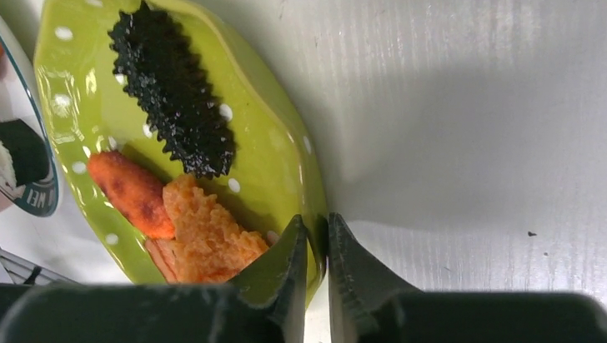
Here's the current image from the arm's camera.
Q: How far into the scene is the point at column 266, row 202, counting from the camera?
A) 19 mm B) 80 mm C) 39 mm D) 164 mm
A: D
Q: Now find how far the point at column 306, row 177 is from the point at column 157, row 154.
A) 102 mm B) 189 mm C) 652 mm D) 351 mm
A: A
Q: What is the depth value of the point at column 329, row 120?
A) 136 mm B) 279 mm C) 66 mm
A: A
Q: So how far is the point at column 266, row 202 from the point at column 329, row 120?
A) 141 mm B) 51 mm C) 31 mm D) 85 mm
A: B
Q: Judge whether the point at column 306, row 177 lies more than 200 mm away from the camera.
A) No B) Yes
A: A
Q: checking depth order, the point at column 481, row 69 or the point at column 157, row 154 nearer the camera?
A) the point at column 157, row 154 B) the point at column 481, row 69
A: B
Q: So how far away from us is the point at column 437, row 159 in this picture?
A) 117 mm B) 333 mm C) 198 mm
A: A
